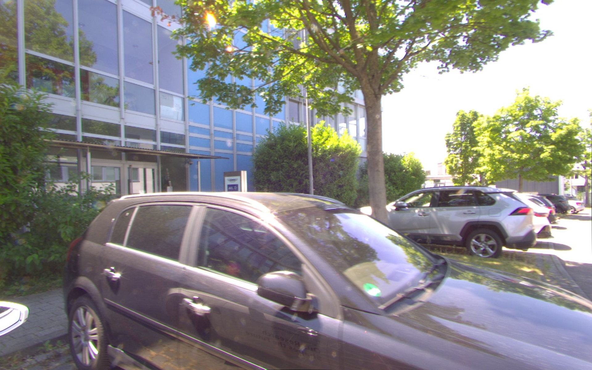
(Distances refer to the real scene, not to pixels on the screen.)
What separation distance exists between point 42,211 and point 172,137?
7.32 meters

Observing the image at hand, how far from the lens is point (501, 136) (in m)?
22.5

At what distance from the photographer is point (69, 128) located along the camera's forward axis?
9714 millimetres

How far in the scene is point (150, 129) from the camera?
418 inches

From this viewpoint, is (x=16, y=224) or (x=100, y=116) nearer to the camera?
(x=16, y=224)

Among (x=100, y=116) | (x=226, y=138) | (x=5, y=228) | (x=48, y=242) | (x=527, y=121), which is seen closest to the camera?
(x=5, y=228)

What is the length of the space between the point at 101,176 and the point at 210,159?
506 cm

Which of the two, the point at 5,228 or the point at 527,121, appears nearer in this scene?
the point at 5,228

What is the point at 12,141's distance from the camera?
4.61 m

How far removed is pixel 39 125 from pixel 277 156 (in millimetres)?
7258

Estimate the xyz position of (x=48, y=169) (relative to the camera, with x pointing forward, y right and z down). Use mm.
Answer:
(5238, -4283, -354)

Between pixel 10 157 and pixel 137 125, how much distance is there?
6216 millimetres

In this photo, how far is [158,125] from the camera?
416 inches

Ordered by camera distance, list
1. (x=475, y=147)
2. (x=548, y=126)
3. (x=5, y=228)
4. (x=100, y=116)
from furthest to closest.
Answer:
(x=475, y=147), (x=548, y=126), (x=100, y=116), (x=5, y=228)

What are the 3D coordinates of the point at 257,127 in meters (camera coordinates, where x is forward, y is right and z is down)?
(14.65, -1.88, -2.95)

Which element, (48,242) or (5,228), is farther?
(48,242)

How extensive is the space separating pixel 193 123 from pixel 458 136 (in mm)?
24114

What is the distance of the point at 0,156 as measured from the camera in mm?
4235

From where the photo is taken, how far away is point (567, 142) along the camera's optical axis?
19176 millimetres

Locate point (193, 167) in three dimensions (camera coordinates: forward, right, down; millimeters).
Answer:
(11841, -4019, -860)

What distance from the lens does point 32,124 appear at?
4.96 meters

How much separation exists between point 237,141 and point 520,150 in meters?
18.7

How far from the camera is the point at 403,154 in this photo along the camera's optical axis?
62.6 feet
